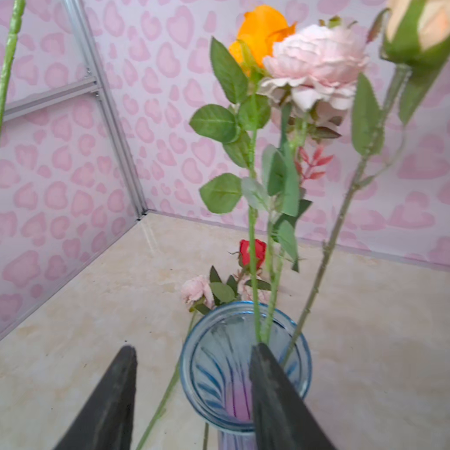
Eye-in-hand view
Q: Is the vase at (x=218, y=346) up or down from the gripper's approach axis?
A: down
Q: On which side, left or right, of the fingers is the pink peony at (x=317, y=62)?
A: right
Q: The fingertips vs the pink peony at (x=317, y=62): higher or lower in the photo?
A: lower
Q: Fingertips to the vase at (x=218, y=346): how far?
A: 18.1 centimetres
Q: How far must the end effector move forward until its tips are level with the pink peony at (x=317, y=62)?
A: 14.5 centimetres
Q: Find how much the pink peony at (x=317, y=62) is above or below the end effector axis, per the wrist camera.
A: up by 7.3 centimetres
